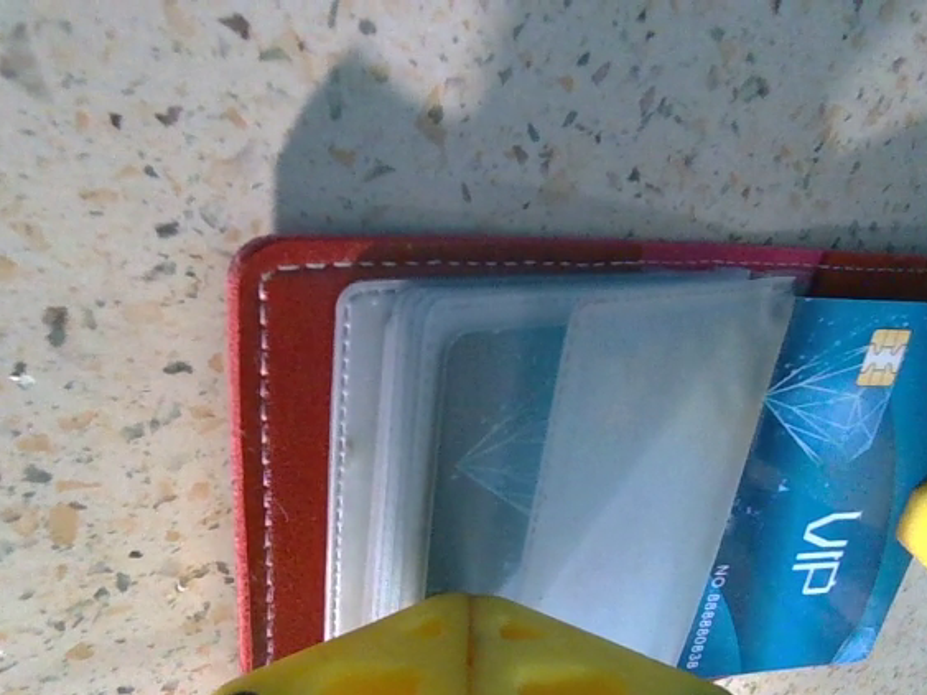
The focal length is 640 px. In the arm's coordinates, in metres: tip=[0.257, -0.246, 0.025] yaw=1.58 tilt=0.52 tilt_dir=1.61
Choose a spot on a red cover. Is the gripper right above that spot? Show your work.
Red cover: at (288, 461)
Going straight down, the gripper lands at: (446, 598)
Gap right in the image: about -0.020 m
Gap up in the image: about 0.027 m
Image right, in the arm's axes = (cos(yaw), sin(yaw)) = (cos(1.58), sin(1.58)) = (-0.009, 1.000)
Image up, in the arm's axes = (-sin(yaw), cos(yaw)) = (-1.000, -0.009)
Move = gap right * image right + gap up * image up = -0.020 * (-0.009, 1.000) + 0.027 * (-1.000, -0.009) = (-0.027, -0.020) m
Goal = tip + move = (0.257, -0.246) + (-0.027, -0.020) = (0.230, -0.266) m
Distance to move = sqrt((-0.027)^2 + (-0.020)^2) = 0.034 m
Lined up (within 0.02 m)? 0.034 >= 0.02, so no
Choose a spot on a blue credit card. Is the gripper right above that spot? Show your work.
Blue credit card: at (832, 494)
Going straight down, the gripper lands at: (446, 598)
Gap right in the image: about 0.081 m
Gap up in the image: about -0.003 m
Image right, in the arm's axes = (cos(yaw), sin(yaw)) = (cos(1.58), sin(1.58)) = (-0.009, 1.000)
Image up, in the arm's axes = (-sin(yaw), cos(yaw)) = (-1.000, -0.009)
Move = gap right * image right + gap up * image up = 0.081 * (-0.009, 1.000) + (-0.003) * (-1.000, -0.009) = (0.002, 0.081) m
Goal = tip + move = (0.257, -0.246) + (0.002, 0.081) = (0.259, -0.165) m
Distance to move = sqrt(0.002^2 + 0.081^2) = 0.081 m
Lined up (within 0.02 m)? 0.081 >= 0.02, so no
